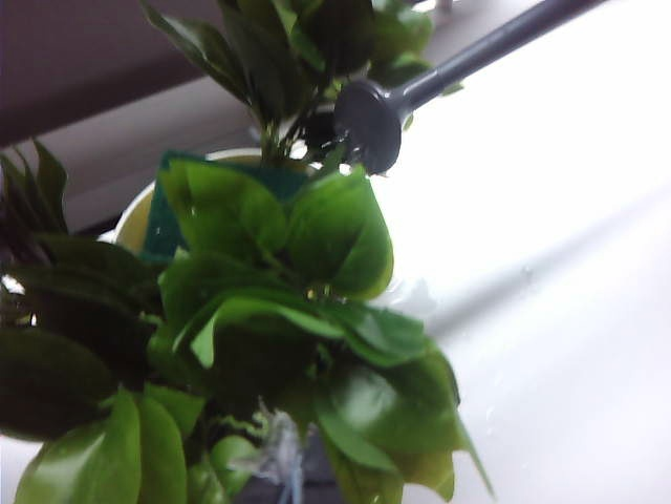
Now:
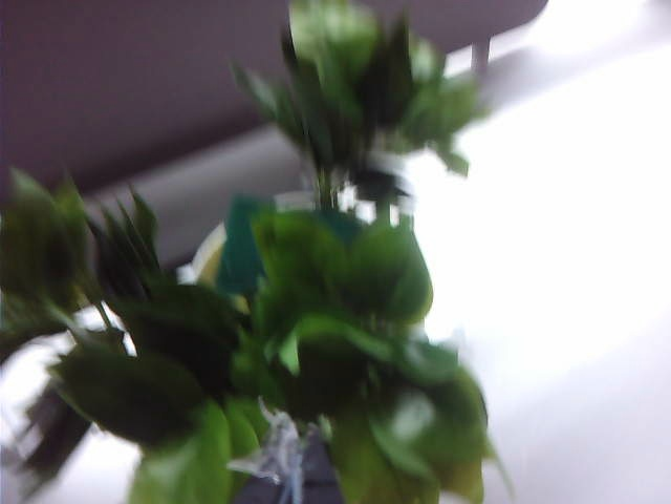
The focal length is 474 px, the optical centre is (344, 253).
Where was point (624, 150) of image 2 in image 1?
[593, 95]
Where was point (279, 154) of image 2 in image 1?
[224, 104]
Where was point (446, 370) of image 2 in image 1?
[408, 348]
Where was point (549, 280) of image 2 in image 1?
[517, 235]
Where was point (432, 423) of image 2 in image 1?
[392, 410]
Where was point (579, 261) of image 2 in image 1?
[547, 214]
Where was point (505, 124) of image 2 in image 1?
hidden
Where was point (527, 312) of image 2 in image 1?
[495, 269]
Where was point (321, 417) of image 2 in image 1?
[261, 410]
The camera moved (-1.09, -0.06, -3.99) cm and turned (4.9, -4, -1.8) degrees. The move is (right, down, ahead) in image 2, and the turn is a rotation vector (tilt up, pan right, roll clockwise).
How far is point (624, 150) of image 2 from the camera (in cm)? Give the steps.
Match in image 1: (593, 95)
Lens distortion: small
Corrected for the turn = (593, 95) rotated by (-4.9, 4, 1.8) degrees = (635, 142)
Shift in x = 635 - 624 = 11 px
Pixels from centre = 635 - 344 = 291 px
Depth = (focal length * move right - pixels from centre * move ahead) / shift = (474 * (-1.09) - 291 * (-3.99)) / 11 = (-516.66 - (-1161.09)) / 11 = 644.43 / 11 = 58.6 cm
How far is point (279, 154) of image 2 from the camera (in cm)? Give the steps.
Match in image 1: (224, 104)
Lens distortion: small
Corrected for the turn = (224, 104) rotated by (-4.9, 4, 1.8) degrees = (265, 146)
Shift in x = 265 - 279 = -14 px
Pixels from centre = 265 - 344 = -79 px
Depth = (focal length * move right - pixels from centre * move ahead) / shift = (474 * (-1.09) - (-79) * (-3.99)) / (-14) = (-516.66 - 315.21) / (-14) = -831.87 / (-14) = 59.4 cm
